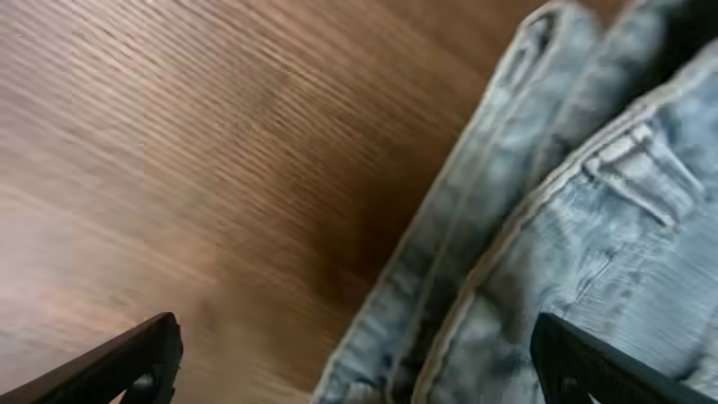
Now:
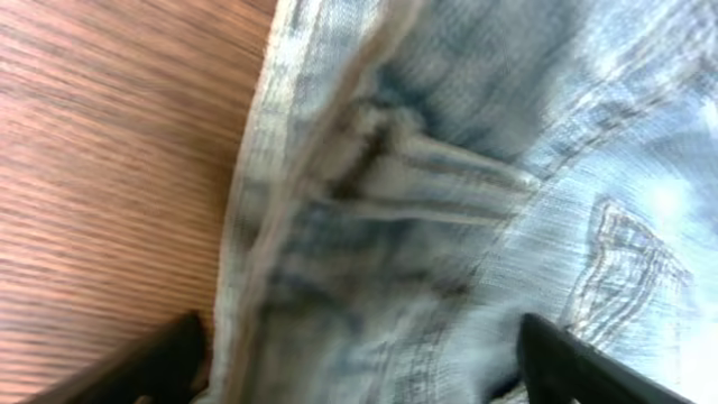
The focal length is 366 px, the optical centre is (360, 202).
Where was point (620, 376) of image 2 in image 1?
on the gripper
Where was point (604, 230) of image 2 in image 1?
out of view
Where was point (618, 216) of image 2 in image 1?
out of view
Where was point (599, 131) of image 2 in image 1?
out of view
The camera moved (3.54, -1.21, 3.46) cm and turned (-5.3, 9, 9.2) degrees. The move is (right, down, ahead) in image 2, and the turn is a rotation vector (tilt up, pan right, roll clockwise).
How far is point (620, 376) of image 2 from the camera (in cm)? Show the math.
Same point in image 1: it moves with the camera, so can't triangulate
Depth by eye ≈ 6.2 cm
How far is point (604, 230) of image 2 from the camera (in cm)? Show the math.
Same point in image 1: out of view, so can't triangulate
Depth by eye ≈ 14.1 cm
